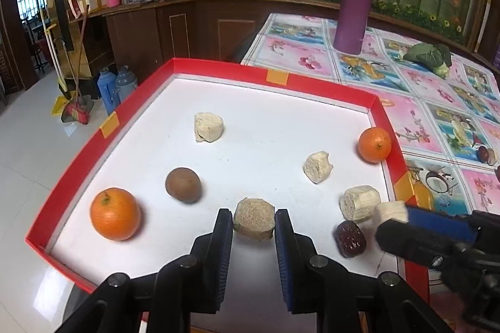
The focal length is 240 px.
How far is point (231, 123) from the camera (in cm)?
22.2
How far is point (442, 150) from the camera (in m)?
0.228
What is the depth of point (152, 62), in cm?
130.8
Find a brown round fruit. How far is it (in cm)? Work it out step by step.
Pixel: (183, 184)
Opposite edges: (167, 176), (201, 193)
Apparent size = √((201 − 167)² + (193 − 176)²) = 38 px
Actual size ≈ 2.5 cm
Depth = focal length × actual size ÷ apparent size = 240 × 2.5 ÷ 38 = 15.8 cm
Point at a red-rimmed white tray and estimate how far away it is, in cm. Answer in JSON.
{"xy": [280, 118], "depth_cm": 23.4}
